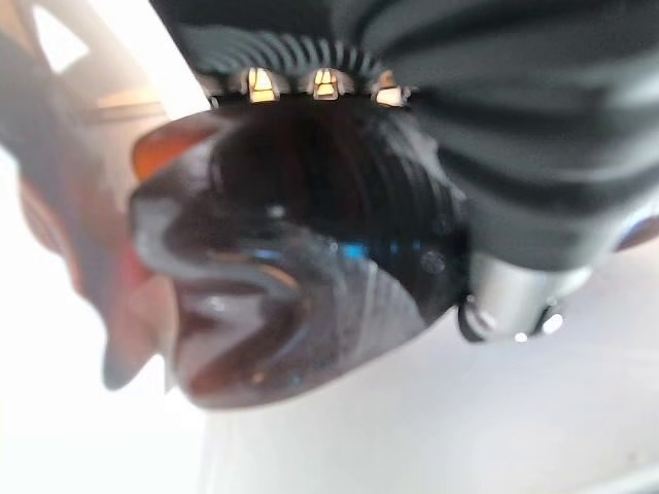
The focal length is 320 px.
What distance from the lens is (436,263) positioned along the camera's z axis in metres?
0.09

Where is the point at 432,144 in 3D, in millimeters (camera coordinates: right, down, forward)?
(26, -32, 87)

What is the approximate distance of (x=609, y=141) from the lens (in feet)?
0.15

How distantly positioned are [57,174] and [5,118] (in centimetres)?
2.6

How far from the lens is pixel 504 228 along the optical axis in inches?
2.55

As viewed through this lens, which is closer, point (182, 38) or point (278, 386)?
point (182, 38)

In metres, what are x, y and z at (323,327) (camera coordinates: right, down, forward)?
(-0.004, 0.018, 0.095)

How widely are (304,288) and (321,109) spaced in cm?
4.8

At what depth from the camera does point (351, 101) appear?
8.6 cm

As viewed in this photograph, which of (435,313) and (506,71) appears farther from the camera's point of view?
(435,313)

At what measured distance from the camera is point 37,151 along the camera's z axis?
0.14m

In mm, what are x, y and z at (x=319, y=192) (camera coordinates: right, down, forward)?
(-4, -19, 84)

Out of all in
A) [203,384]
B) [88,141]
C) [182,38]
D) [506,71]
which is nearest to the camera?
[506,71]

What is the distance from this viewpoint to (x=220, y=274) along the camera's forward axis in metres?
0.08

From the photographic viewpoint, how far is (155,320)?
0.10m

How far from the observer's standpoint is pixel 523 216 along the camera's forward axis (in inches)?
2.35

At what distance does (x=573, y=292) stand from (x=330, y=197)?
223 mm

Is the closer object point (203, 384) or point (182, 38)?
point (182, 38)

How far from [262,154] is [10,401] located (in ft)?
0.53

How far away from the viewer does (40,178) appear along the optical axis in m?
0.14

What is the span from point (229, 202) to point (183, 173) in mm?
14

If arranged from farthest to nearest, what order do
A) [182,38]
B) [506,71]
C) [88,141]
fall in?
[88,141] > [182,38] > [506,71]

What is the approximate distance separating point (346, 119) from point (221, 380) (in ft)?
0.27
